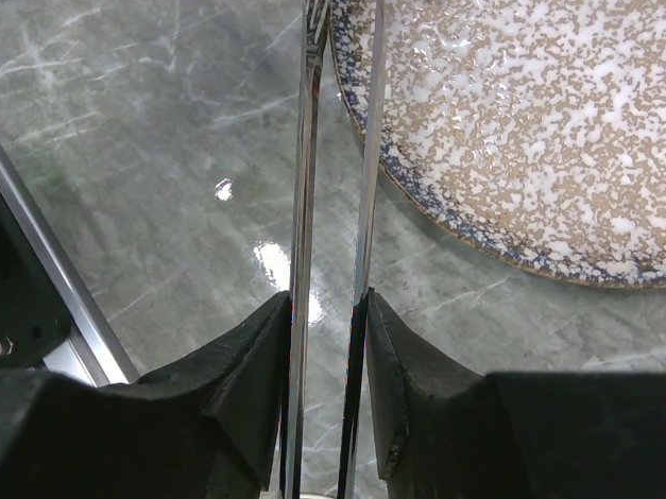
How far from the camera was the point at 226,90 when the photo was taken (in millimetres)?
240

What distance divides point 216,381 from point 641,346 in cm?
20.5

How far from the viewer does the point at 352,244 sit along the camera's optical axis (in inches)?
8.66

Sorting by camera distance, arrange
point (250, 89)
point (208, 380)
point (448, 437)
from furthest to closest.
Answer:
1. point (250, 89)
2. point (208, 380)
3. point (448, 437)

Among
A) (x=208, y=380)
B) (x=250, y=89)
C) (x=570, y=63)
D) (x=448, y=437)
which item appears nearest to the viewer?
(x=448, y=437)

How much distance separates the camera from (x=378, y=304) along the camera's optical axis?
126 mm

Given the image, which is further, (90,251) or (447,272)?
(90,251)

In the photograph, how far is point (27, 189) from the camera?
0.26 metres

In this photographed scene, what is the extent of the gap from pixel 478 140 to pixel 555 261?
6.8cm

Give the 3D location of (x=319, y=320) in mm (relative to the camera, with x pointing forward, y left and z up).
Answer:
(220, 7, -37)

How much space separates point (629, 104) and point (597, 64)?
24mm

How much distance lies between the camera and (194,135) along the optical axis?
0.792 ft

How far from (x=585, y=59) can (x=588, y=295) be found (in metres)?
0.11

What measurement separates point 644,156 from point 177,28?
0.26 m

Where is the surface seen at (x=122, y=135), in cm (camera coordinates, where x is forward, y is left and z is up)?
(25.1, 12.6, 6.8)

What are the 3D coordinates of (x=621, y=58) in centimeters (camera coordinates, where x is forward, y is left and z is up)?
(19.4, -13.7, 9.1)

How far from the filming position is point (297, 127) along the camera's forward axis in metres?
0.22

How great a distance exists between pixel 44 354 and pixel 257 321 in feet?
0.66

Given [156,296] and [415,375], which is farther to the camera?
[156,296]

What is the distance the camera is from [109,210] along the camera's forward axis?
0.25 meters

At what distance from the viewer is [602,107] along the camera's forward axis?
0.635ft

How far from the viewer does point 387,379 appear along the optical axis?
79mm

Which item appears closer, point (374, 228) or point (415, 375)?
point (415, 375)
